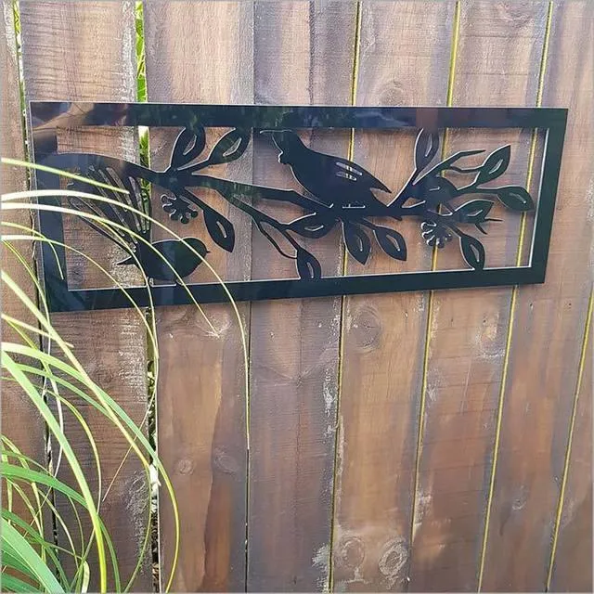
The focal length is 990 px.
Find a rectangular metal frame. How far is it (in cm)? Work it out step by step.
Position in the image: (293, 120)
Edge pixels: (41, 187), (557, 183)
Apparent span = sqrt((557 - 41)^2 + (187 - 183)^2) = 516 px
Real span: about 74.6 cm
Distance = focal length * real span / apparent span = 990 * 74.6 / 516 = 143.1 cm
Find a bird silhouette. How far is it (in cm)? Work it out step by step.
Position in the image: (135, 223)
Edge pixels: (85, 174), (187, 275)
Apparent span = sqrt((187 - 85)^2 + (275 - 174)^2) = 144 px
Real span: about 20.0 cm
Distance = focal length * real span / apparent span = 990 * 20.0 / 144 = 137.5 cm
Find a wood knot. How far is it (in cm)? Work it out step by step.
Position in the image: (366, 329)
Edge pixels: (366, 306), (367, 351)
Apparent span = sqrt((367 - 366)^2 + (351 - 306)^2) = 45 px
Real span: about 7.0 cm
Distance = focal length * real span / apparent span = 990 * 7.0 / 45 = 154.0 cm
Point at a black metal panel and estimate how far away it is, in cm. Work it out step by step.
Position in the image: (316, 199)
Edge pixels: (42, 206), (554, 195)
Apparent span = sqrt((554 - 42)^2 + (206 - 195)^2) = 512 px
Real span: about 74.3 cm
Distance = focal length * real span / apparent span = 990 * 74.3 / 512 = 143.7 cm
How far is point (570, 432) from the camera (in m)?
1.718
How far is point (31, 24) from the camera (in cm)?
131.6
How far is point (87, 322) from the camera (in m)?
1.432
